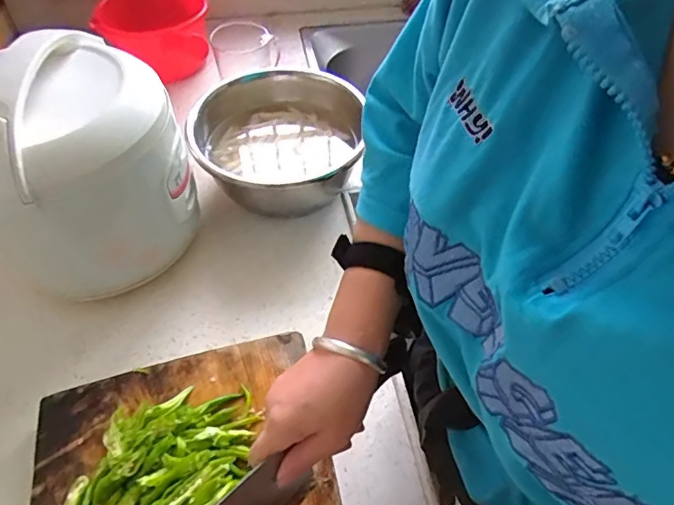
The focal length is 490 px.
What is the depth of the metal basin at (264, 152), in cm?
66.9
